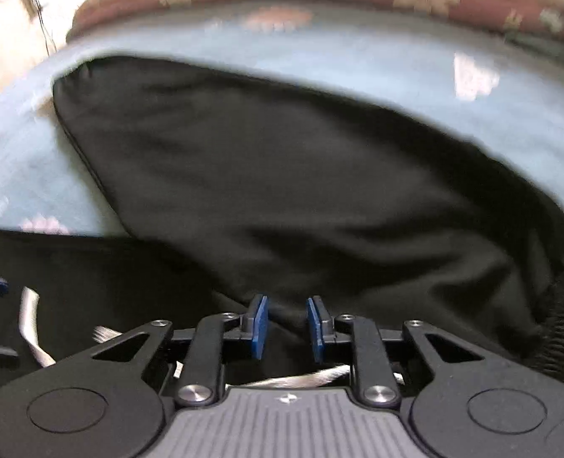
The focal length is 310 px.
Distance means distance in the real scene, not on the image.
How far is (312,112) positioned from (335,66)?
0.405 ft

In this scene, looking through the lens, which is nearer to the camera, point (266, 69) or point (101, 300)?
point (101, 300)

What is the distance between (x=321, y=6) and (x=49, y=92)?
59.2 cm

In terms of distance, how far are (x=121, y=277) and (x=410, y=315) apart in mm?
192

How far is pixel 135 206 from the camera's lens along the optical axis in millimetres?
238

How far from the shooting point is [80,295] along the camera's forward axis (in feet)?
0.648

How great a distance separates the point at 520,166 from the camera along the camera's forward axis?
237 mm

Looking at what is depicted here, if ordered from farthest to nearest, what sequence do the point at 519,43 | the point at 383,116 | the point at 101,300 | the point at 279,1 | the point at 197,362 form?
the point at 279,1
the point at 519,43
the point at 383,116
the point at 101,300
the point at 197,362

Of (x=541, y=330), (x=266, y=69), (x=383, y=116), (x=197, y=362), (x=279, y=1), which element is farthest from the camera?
(x=279, y=1)

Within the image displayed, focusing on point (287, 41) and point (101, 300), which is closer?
point (101, 300)

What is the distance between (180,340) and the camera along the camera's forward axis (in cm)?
8.6

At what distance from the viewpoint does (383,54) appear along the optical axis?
376 millimetres

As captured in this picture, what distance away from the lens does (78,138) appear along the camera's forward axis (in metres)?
0.322

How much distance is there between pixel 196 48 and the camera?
0.440 meters

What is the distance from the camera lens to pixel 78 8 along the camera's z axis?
82.2cm

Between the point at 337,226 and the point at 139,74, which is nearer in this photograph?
the point at 337,226

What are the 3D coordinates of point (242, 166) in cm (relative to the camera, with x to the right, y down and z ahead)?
(-3.3, -5.2, 25.8)

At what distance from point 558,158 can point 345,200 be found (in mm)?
270

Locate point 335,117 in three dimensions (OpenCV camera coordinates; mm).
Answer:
(48, -102, 274)

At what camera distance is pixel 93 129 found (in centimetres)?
32.9

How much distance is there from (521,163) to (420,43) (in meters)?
0.288

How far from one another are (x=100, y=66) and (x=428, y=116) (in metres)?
0.548

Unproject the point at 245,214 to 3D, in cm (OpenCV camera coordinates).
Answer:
(-2.6, -1.0, 22.0)
